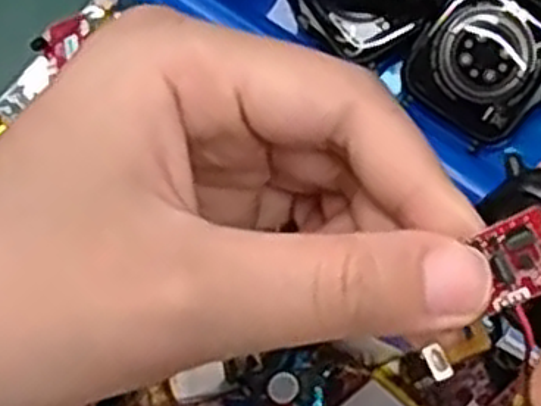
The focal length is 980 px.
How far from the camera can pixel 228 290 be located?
16.2 centimetres

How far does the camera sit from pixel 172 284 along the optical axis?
16.1 cm

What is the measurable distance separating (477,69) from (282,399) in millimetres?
97

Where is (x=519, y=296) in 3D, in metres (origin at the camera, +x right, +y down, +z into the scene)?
(0.044, 0.017, 0.171)

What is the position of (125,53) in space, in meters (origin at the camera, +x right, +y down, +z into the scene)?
(-0.025, -0.027, 0.177)

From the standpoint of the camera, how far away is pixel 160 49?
0.18 metres

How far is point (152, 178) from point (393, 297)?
4.6 cm

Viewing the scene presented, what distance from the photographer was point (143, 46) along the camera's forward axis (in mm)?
177

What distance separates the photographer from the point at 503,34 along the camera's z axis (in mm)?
251

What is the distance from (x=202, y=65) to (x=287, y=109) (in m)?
0.02

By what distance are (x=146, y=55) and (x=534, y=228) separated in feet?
0.25

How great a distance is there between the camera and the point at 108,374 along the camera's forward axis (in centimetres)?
16.7

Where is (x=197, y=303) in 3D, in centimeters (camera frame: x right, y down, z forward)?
(-1.1, 1.6, 16.1)

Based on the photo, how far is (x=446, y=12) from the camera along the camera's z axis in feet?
0.85

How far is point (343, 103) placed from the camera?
0.18 meters

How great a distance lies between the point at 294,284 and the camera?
0.16 m

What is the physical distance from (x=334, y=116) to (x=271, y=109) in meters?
0.01
